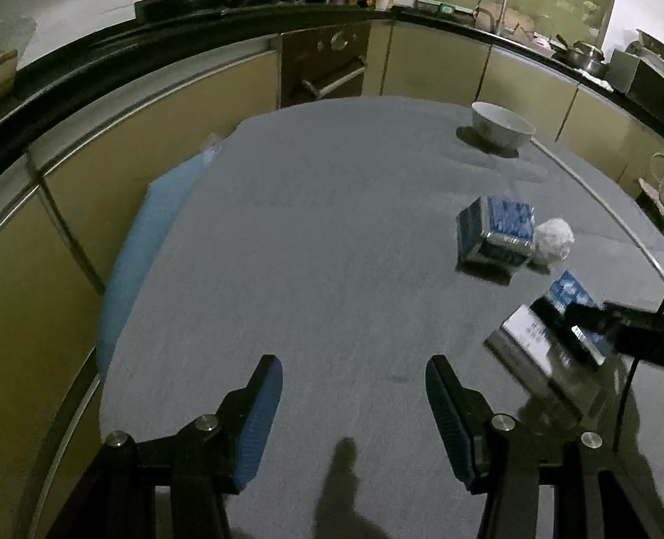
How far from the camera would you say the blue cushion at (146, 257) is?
25.3 cm

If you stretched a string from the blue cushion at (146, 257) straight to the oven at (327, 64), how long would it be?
62.9 cm

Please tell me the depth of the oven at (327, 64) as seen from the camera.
63.7 cm

